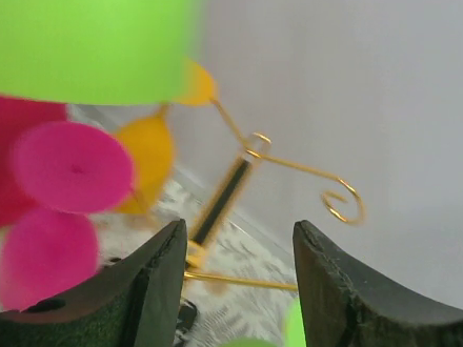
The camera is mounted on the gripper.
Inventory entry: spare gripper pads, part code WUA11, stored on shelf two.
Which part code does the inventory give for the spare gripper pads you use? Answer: The part code for the spare gripper pads is WUA11.
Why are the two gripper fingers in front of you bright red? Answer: They aren't red; they're black.
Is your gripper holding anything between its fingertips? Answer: Nothing is clearly gripped; the fingers are apart.
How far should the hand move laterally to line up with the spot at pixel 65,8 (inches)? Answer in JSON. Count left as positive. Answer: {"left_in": 1.8}
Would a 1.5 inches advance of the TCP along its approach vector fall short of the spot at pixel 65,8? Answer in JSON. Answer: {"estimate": false}
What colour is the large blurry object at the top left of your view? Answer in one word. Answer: Green
